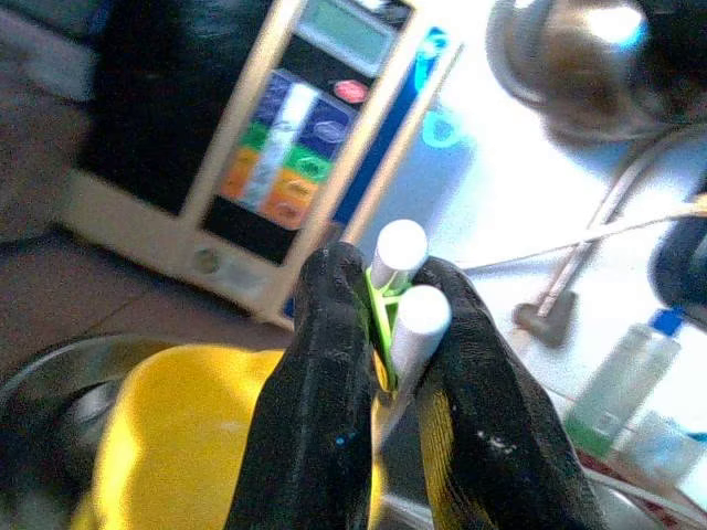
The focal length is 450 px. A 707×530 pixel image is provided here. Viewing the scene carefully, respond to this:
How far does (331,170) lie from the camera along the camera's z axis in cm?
34.1

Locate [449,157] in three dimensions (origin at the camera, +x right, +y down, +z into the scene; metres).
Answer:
(0.108, -0.125, 0.516)

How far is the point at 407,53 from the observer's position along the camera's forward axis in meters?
0.326

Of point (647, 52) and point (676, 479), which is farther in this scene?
point (676, 479)

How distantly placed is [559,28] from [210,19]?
0.973ft

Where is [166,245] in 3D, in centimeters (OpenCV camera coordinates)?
(-14.6, -1.5, 34.2)

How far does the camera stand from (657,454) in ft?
1.810

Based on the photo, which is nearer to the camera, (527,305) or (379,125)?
(379,125)

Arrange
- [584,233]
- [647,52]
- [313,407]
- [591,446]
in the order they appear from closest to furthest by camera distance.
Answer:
[313,407] → [647,52] → [584,233] → [591,446]

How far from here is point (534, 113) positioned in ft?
1.697

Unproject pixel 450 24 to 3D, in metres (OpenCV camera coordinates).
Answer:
(0.069, -0.177, 0.325)

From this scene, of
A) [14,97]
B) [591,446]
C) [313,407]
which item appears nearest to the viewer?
[313,407]

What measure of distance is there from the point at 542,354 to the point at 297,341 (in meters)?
0.575

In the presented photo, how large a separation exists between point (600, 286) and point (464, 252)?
185 millimetres

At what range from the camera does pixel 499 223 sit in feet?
1.756

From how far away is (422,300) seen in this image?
7.1 cm

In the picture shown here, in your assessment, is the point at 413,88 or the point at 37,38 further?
the point at 413,88

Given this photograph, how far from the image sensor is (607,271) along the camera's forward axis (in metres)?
0.556

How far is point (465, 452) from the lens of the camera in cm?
6.1

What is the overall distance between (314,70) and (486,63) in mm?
259

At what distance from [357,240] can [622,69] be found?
28.0 centimetres

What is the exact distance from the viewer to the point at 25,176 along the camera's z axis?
271 millimetres

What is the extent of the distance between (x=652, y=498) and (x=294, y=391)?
617 millimetres
